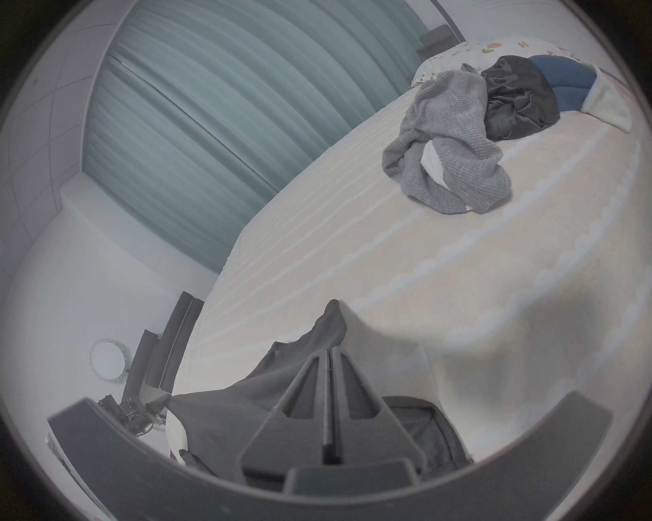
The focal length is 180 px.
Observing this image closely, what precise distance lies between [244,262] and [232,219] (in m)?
1.249

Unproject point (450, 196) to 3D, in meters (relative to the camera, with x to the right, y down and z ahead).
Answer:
(0.144, -0.074, 0.169)

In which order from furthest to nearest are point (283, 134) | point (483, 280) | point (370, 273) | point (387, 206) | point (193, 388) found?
point (283, 134) → point (193, 388) → point (387, 206) → point (370, 273) → point (483, 280)

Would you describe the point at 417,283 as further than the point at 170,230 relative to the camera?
No

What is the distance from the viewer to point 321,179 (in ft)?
1.957

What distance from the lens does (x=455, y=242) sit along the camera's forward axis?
15.5 centimetres

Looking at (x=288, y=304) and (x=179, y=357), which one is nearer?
(x=288, y=304)

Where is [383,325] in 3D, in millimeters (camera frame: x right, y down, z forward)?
(57, 64, 164)

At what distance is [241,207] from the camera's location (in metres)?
1.537

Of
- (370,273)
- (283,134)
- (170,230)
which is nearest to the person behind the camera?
(370,273)

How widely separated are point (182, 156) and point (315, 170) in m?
1.337

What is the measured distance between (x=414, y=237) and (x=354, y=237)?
0.323 feet

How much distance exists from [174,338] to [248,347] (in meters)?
2.091

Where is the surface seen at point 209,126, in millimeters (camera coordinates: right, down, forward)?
(-883, -1024, 974)

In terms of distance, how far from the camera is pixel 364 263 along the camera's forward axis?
0.750 feet

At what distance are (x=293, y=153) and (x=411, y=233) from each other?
128.8 cm

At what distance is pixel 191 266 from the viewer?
215.5cm

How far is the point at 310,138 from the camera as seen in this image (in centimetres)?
109.6

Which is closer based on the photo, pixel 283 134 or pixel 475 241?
pixel 475 241

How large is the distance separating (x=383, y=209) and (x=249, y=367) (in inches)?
14.00

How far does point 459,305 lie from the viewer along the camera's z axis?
12.4cm

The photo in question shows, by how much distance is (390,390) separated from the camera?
124 mm

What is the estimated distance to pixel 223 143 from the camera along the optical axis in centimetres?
109.1
